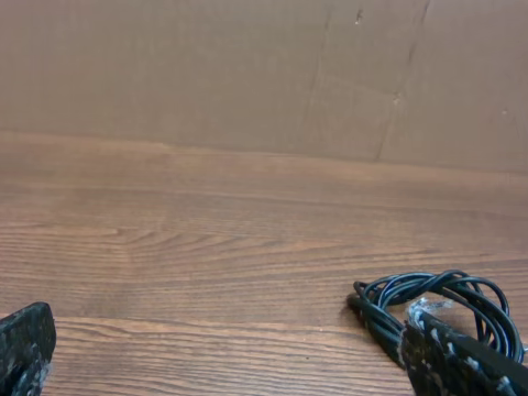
- the coil at 453,297 left/right of gripper: right
